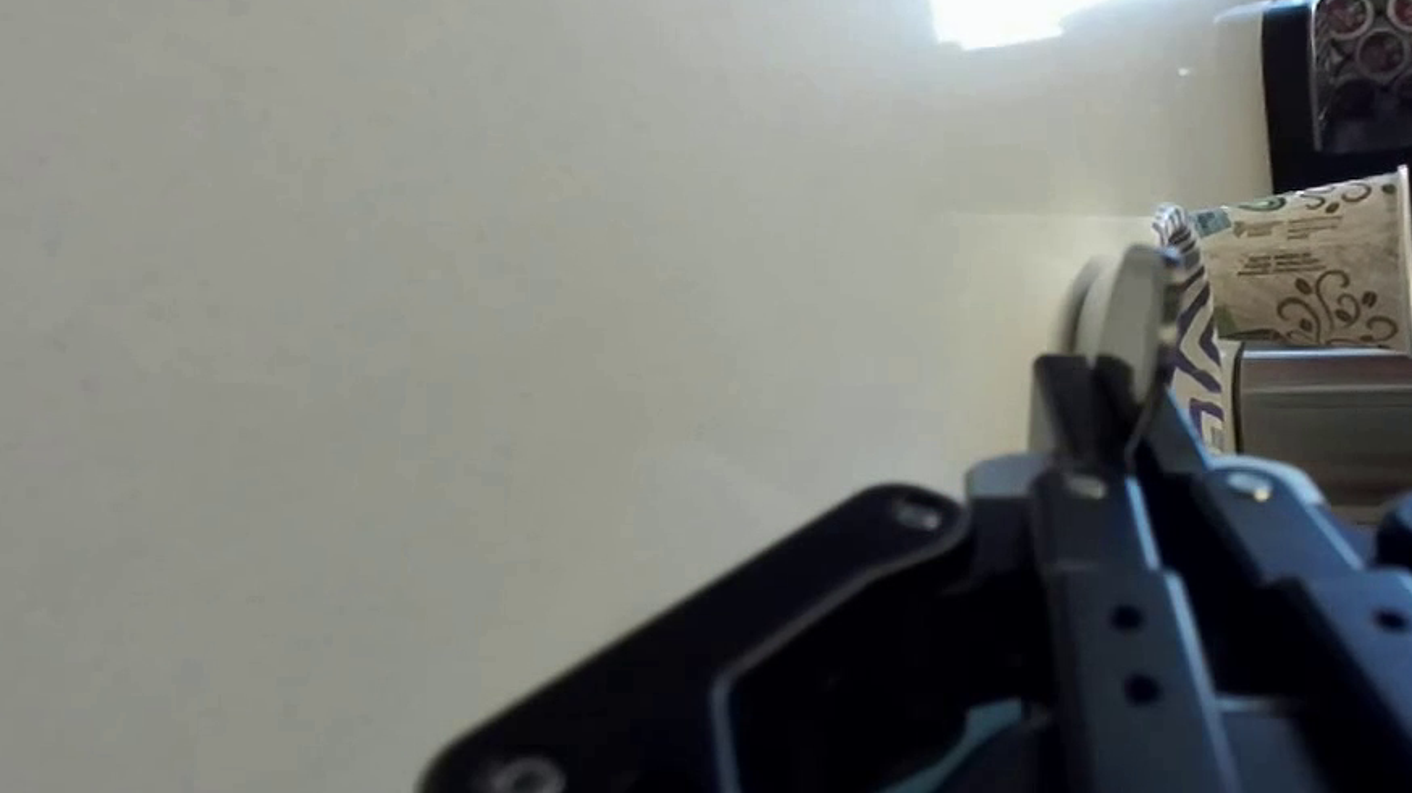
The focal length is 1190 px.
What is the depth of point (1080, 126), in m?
0.471
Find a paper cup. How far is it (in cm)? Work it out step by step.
Position in the image: (1307, 251)
Edges: (1296, 192), (1329, 344)
Apparent span = √((1329 − 1296)² + (344 − 192)²) = 156 px
True span ≈ 7.1 cm
Depth = focal length × true span ÷ apparent span = 1190 × 7.1 ÷ 156 = 54.2 cm
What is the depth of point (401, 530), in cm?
15.8
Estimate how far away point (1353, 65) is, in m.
1.160
